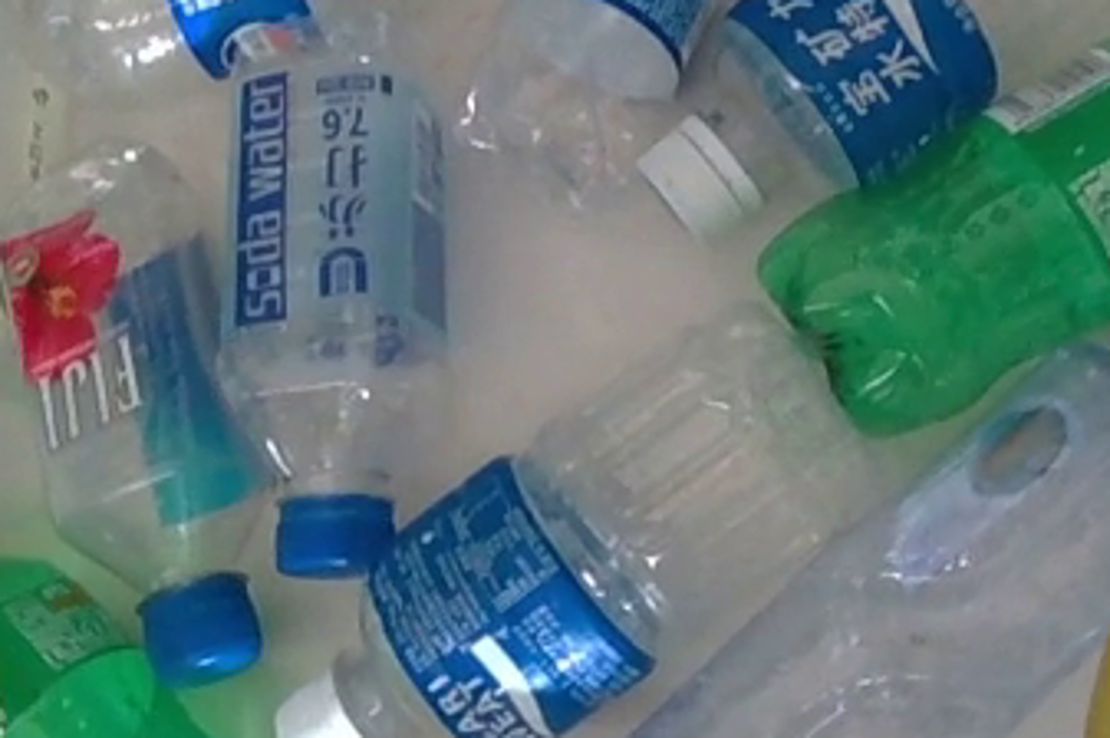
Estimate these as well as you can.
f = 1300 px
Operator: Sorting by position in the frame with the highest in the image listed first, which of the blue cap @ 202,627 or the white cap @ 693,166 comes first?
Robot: The white cap.
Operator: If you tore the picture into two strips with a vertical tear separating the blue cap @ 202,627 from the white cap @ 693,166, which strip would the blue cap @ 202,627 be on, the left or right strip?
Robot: Left.
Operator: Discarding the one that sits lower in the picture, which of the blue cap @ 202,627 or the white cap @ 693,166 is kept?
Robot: The white cap.
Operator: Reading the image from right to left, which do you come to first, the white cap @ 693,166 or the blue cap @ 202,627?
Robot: The white cap.
